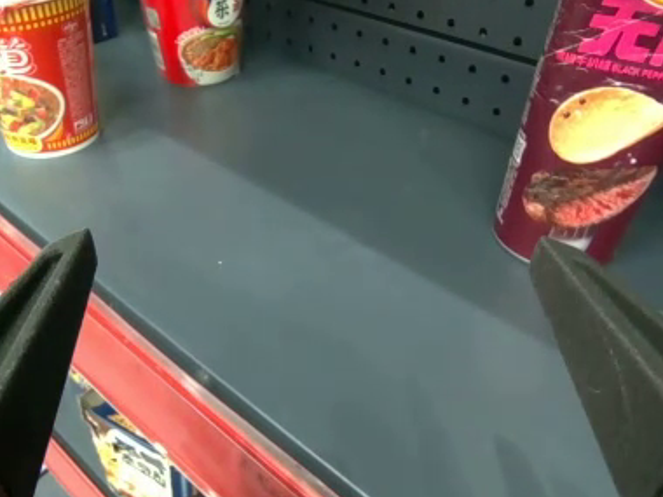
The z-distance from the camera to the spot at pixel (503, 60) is 16.0 in.
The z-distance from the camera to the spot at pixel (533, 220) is 12.2 in.
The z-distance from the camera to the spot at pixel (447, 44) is 16.7 in.
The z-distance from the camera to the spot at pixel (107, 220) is 12.7 in.
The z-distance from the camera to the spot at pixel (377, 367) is 10.2 in.
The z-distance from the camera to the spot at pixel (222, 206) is 13.4 in.
